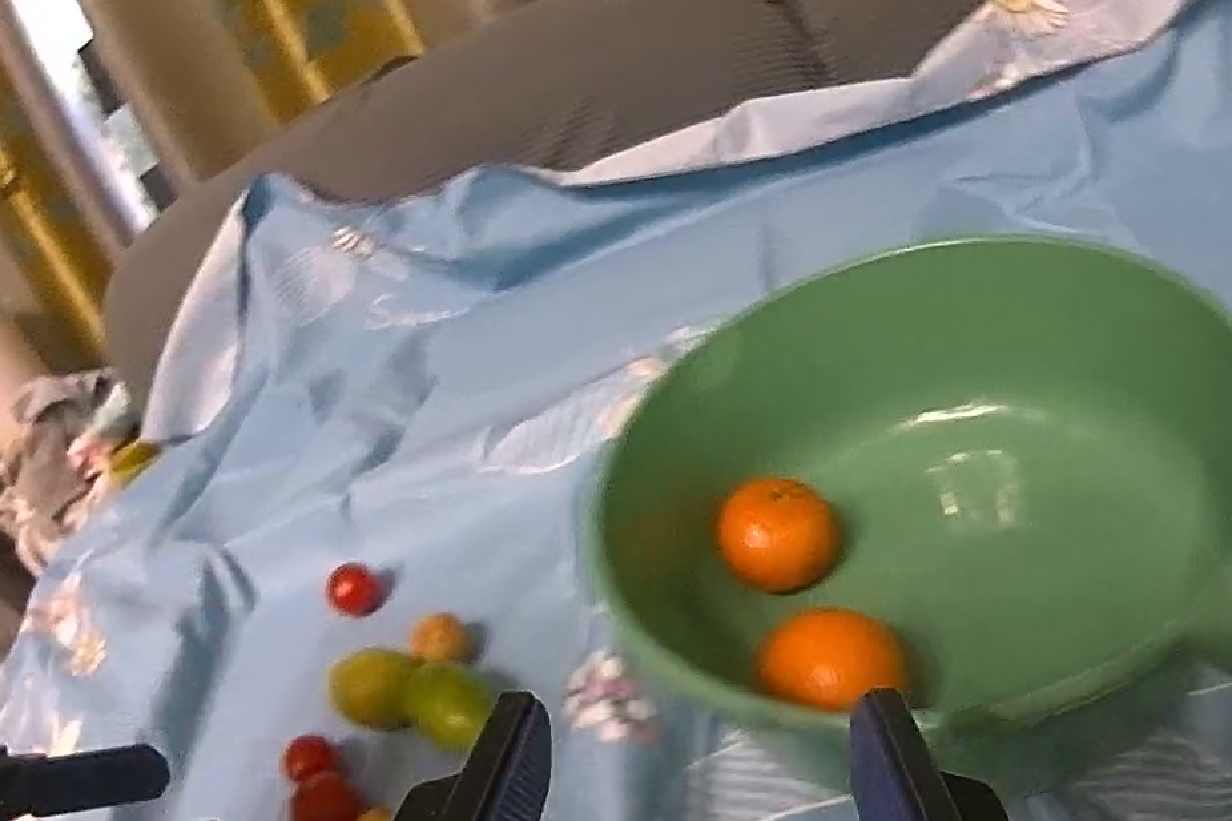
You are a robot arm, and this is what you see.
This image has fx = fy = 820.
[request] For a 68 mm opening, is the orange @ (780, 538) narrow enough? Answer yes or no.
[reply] yes
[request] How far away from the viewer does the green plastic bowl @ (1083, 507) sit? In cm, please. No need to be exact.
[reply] 26 cm
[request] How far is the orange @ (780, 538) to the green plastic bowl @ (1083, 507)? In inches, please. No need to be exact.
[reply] 4 in
